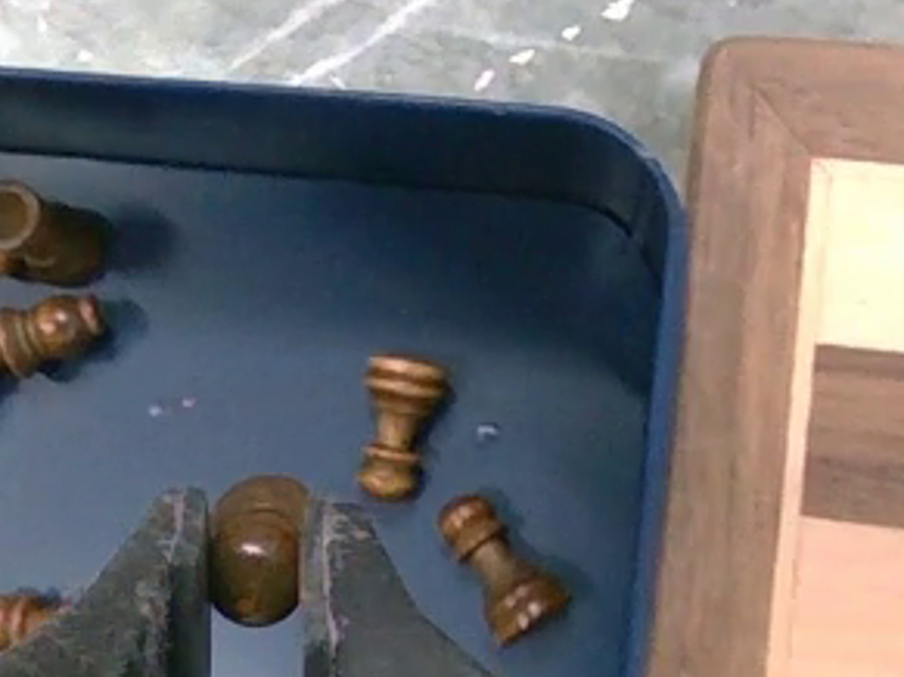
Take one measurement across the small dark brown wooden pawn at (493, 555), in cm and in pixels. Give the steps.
Actual size ≈ 2.8 cm
Edge pixels: (457, 498), (538, 627)
Size in pixels = √((538 − 457)² + (627 − 498)²) = 152 px
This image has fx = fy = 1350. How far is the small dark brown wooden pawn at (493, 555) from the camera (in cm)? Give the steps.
Distance = focal length × actual size / size in pixels = 1350 × 2.8 / 152 = 24.9 cm
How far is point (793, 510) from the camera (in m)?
0.227
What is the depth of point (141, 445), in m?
0.273
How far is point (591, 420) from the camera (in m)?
0.257
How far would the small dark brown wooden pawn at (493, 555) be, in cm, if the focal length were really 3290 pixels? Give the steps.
Distance = focal length × actual size / size in pixels = 3290 × 2.8 / 152 = 60.6 cm
